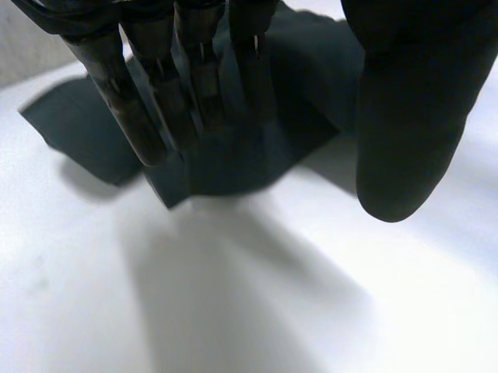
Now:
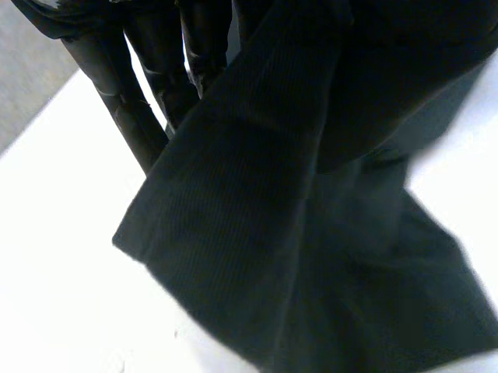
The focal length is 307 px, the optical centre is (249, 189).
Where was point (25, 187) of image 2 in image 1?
[2, 121]
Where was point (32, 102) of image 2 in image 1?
[54, 58]
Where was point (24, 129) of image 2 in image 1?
[35, 77]
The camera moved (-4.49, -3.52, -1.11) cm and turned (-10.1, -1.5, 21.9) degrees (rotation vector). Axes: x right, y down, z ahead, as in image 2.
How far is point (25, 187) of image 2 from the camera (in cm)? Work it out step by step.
In image 1: (2, 121)
Lens distortion: small
Corrected for the turn = (2, 121) rotated by (10.1, 1.5, -21.9) degrees = (-9, 164)
Shift in x = -9 - 25 = -34 px
Pixels from centre = -9 - 249 = -258 px
Depth = (focal length * move right - pixels from centre * move ahead) / shift = (307 * (-4.49) - (-258) * (-1.11)) / (-34) = (-1378.43 - 286.38) / (-34) = -1664.81 / (-34) = 49.0 cm
